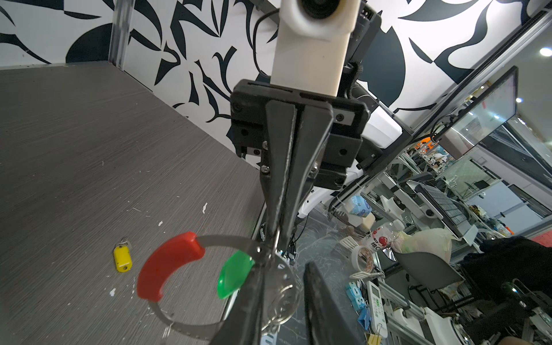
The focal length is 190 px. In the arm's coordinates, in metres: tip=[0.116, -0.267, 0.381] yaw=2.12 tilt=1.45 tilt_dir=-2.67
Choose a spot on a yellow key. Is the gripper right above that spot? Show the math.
Yellow key: at (121, 252)
Going straight down, the gripper lands: below the image
Offset right in the image ≈ -0.124 m
Offset up in the image ≈ 0.163 m
Image right, in the arm's axes = (cos(yaw), sin(yaw)) = (cos(2.12), sin(2.12)) = (-0.522, 0.853)
Image up, in the arm's axes = (-sin(yaw), cos(yaw)) = (-0.853, -0.522)
Move = offset right × image right + offset up × image up = -0.124 × (-0.522, 0.853) + 0.163 × (-0.853, -0.522) = (-0.074, -0.191) m
New position = tip + move = (0.116, -0.267) + (-0.074, -0.191) = (0.042, -0.458) m
Distance to move = √((-0.074)² + (-0.191)²) = 0.205 m
Lined up (within 0.02 m)? 0.205 ≥ 0.02, so no
